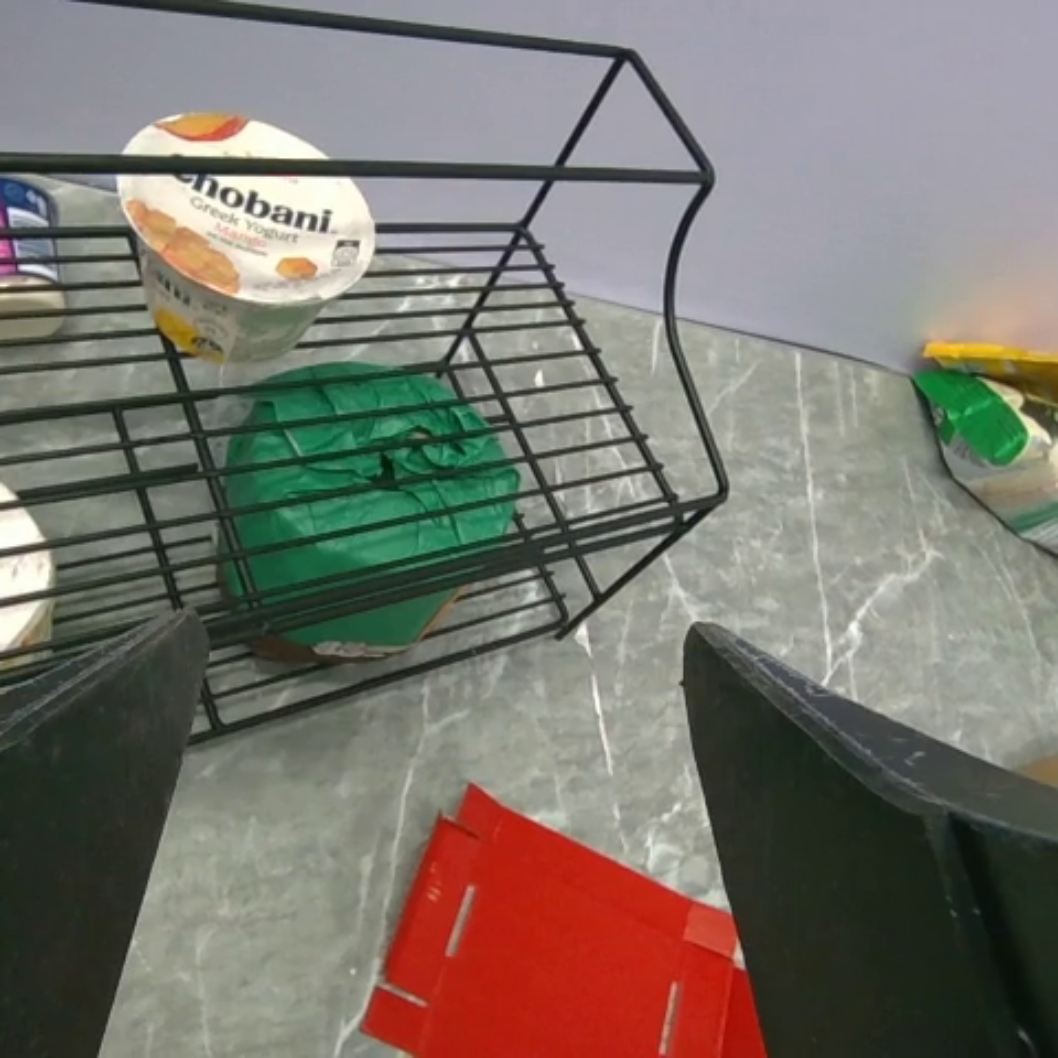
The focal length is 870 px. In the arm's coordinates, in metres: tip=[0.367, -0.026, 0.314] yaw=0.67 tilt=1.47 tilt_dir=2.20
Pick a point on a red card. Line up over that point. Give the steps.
Red card: at (543, 948)
Going straight down, the gripper lands at: (201, 911)
Offset right in the picture ~ 0.168 m
Offset up in the picture ~ -0.005 m
Picture right, in the arm's axes = (cos(yaw), sin(yaw)) = (cos(0.67), sin(0.67)) = (0.784, 0.621)
Picture up, in the arm's axes = (-sin(yaw), cos(yaw)) = (-0.621, 0.784)
Move = offset right * picture right + offset up * picture up = 0.168 * (0.784, 0.621) + (-0.005) * (-0.621, 0.784) = (0.135, 0.100) m
Target = tip + move = (0.367, -0.026) + (0.135, 0.100) = (0.502, 0.074) m
Length of the move = sqrt(0.135**2 + 0.100**2) = 0.168 m
Lined up to begin with (within 0.02 m)? 0.168 >= 0.02, so no
